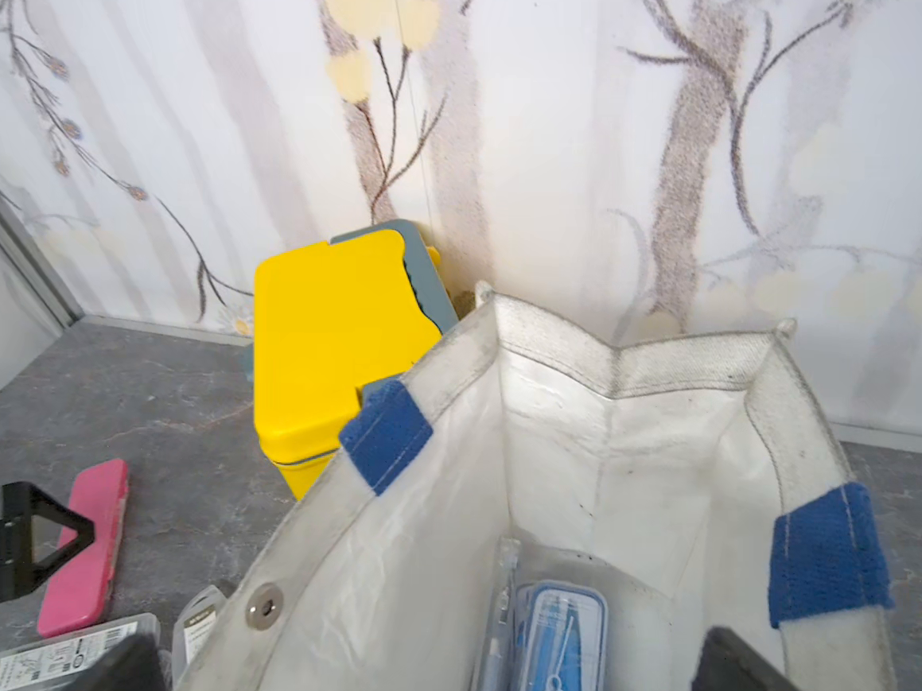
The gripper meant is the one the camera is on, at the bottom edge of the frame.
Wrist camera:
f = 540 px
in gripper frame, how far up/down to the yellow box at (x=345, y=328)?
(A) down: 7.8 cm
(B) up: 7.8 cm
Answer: (A)
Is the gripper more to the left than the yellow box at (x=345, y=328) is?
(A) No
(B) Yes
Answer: (A)
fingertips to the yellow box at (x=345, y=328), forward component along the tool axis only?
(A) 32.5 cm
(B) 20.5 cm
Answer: (A)
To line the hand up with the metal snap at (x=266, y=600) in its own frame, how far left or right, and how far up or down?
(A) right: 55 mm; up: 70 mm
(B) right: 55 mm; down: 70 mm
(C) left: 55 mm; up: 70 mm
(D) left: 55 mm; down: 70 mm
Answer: (D)
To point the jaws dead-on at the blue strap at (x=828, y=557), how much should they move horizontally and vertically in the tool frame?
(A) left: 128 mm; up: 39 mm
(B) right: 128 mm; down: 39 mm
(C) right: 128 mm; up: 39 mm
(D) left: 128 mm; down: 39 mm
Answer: (B)
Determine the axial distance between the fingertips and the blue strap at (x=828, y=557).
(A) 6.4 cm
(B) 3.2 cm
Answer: (A)
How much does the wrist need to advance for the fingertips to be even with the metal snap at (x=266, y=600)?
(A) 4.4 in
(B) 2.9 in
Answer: (B)
